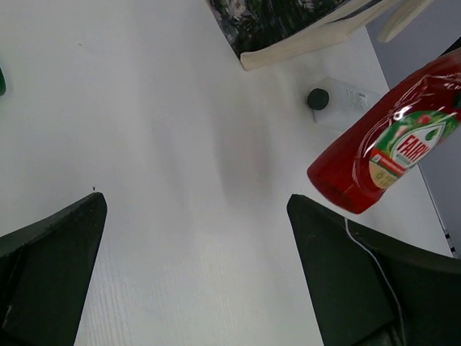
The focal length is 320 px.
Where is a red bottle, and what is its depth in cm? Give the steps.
Position in the image: (416, 115)
Edge pixels: (376, 104), (423, 156)
Apparent size = √((423 - 376)² + (156 - 104)²) = 70 px
Physical size ≈ 6.2 cm
Depth = focal length · physical size / apparent size = 320 · 6.2 / 70 = 28.3 cm
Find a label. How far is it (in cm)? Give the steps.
Position in the image: (411, 137)
Edge pixels: (392, 124), (421, 158)
Apparent size = √((421 - 392)² + (158 - 124)²) = 45 px
Physical size ≈ 4.1 cm
Depth = focal length · physical size / apparent size = 320 · 4.1 / 45 = 29.2 cm
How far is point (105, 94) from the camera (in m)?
0.362
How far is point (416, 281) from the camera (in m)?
0.065
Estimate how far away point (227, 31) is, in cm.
49.3
